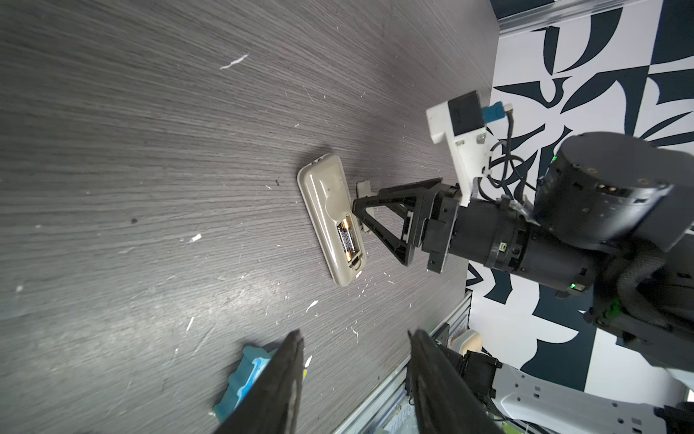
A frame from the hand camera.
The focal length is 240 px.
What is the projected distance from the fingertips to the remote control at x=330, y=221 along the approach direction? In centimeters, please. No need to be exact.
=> Estimated 14 cm.
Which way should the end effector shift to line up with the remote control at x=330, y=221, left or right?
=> My answer: left.
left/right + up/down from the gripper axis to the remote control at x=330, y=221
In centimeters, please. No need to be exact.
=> It's 2 cm left and 3 cm down in the gripper's frame.
